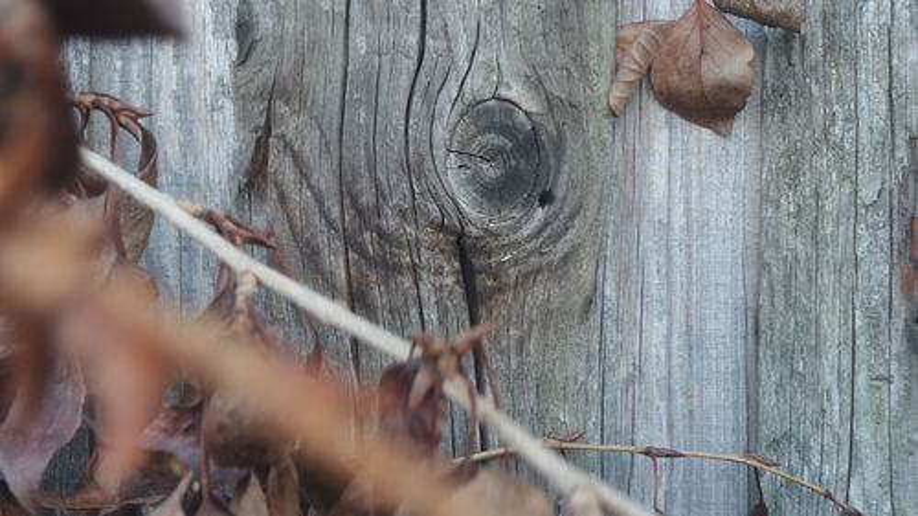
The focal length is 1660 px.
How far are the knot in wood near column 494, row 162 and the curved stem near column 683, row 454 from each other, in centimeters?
~9.6 cm.
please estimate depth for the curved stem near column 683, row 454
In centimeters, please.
~46.0 cm.
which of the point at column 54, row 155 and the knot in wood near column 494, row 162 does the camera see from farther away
The knot in wood near column 494, row 162.
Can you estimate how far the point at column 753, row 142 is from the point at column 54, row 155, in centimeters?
~29.1 cm.
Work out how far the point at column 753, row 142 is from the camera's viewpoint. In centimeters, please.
~48.3 cm.
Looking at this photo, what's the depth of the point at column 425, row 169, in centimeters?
~46.3 cm.
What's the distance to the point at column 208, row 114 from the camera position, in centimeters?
~48.1 cm.
